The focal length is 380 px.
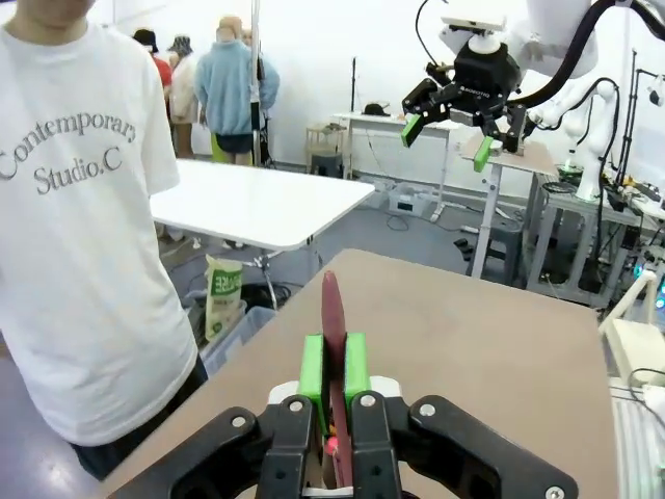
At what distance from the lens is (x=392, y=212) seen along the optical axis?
3688 millimetres

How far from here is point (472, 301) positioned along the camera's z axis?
0.713 metres

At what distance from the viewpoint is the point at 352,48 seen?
3763 mm

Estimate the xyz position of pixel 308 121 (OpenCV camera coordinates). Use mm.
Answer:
(-325, -1660, 4381)

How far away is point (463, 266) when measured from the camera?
276.8cm

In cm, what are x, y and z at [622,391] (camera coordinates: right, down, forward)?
(64.1, 29.8, 62.7)

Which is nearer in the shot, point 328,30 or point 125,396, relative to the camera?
point 125,396

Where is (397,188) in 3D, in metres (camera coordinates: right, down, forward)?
(0.644, -0.710, 3.805)

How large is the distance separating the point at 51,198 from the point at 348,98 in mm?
4105

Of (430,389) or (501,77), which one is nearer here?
(501,77)

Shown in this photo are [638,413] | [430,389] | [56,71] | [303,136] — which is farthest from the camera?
[303,136]

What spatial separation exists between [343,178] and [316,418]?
12.768ft

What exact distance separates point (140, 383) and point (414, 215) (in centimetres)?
332.4

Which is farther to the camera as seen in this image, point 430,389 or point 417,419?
point 430,389

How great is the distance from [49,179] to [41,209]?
0.039 metres

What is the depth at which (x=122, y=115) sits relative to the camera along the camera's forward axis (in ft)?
1.458

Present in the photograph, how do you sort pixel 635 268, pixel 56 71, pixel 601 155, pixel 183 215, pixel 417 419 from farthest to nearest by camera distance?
pixel 635 268 → pixel 601 155 → pixel 183 215 → pixel 56 71 → pixel 417 419

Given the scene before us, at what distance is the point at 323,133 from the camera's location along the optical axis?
408.4cm

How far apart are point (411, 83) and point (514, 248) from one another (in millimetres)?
2308

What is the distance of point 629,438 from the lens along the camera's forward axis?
515 millimetres

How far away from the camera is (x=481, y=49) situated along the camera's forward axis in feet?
1.210

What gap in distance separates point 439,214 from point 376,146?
1193 millimetres

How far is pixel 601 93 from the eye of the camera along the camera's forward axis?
156.6 centimetres
